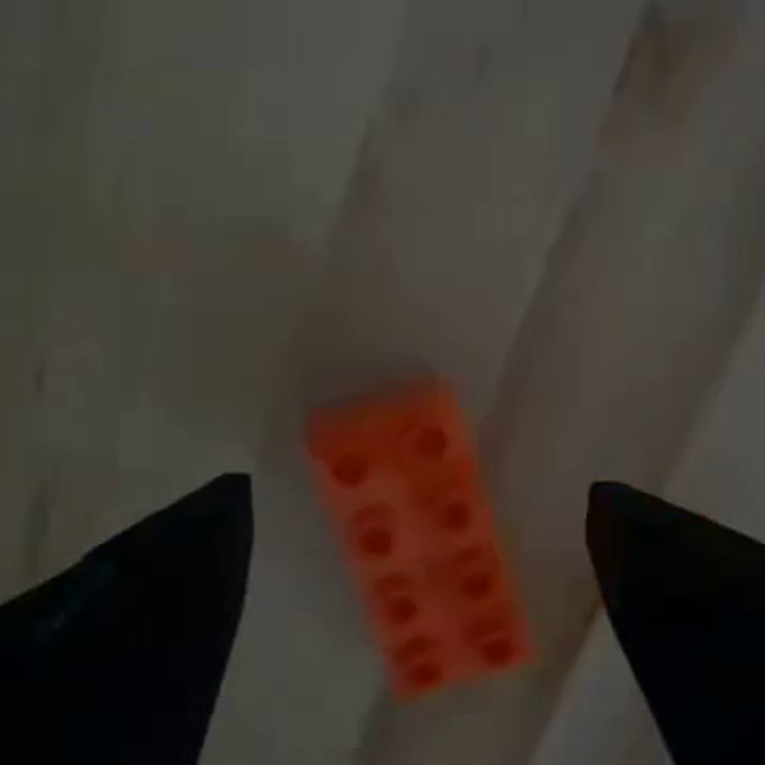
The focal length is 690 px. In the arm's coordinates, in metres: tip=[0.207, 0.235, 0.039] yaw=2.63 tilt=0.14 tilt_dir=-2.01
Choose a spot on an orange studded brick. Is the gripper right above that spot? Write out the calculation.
Orange studded brick: at (387, 445)
Spot straight below the gripper: (415, 438)
Gap right in the picture: about -0.006 m
Gap up in the picture: about -0.001 m
Picture right, in the arm's axes = (cos(yaw), sin(yaw)) = (cos(2.63), sin(2.63)) = (-0.872, 0.490)
Picture up, in the arm's axes = (-sin(yaw), cos(yaw)) = (-0.490, -0.872)
Move = gap right * picture right + gap up * picture up = -0.006 * (-0.872, 0.490) + (-0.001) * (-0.490, -0.872) = (0.006, -0.002) m
New position = tip + move = (0.207, 0.235) + (0.006, -0.002) = (0.213, 0.233) m
Length of the move = sqrt(0.006^2 + (-0.002)^2) = 0.006 m
Lined up (within 0.02 m)? 0.006 < 0.02, so yes
